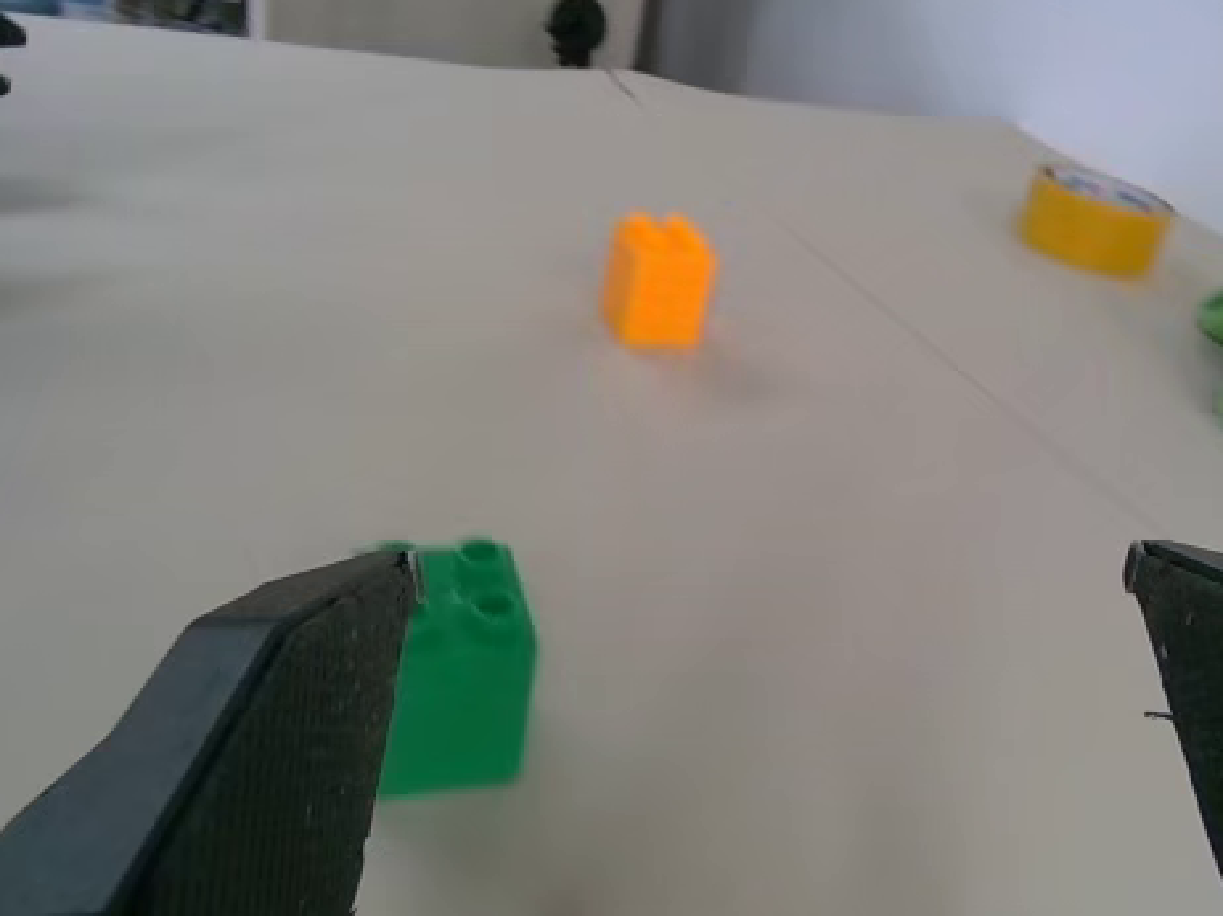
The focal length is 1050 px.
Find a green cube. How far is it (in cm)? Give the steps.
Location: (467, 663)
Endpoints: (449, 787), (487, 541)
Size in pixels = sqrt((487 - 449)^2 + (787 - 541)^2) = 249 px
True size: about 5.0 cm
Depth = focal length * true size / size in pixels = 1050 * 5.0 / 249 = 21.1 cm
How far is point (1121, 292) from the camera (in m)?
0.609
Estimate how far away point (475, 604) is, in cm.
19.6
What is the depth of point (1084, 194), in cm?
66.1
